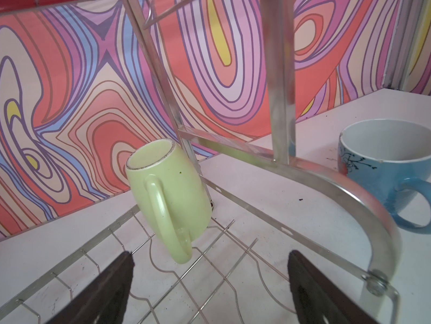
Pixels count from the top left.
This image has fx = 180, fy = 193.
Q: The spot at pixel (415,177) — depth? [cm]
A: 17.3 cm
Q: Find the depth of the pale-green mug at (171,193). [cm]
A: 18.2 cm
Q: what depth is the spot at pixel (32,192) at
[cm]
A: 42.1 cm
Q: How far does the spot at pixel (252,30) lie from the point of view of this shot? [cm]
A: 39.3 cm
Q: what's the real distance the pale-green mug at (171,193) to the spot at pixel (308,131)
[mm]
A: 379 mm
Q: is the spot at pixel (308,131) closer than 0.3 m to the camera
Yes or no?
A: no
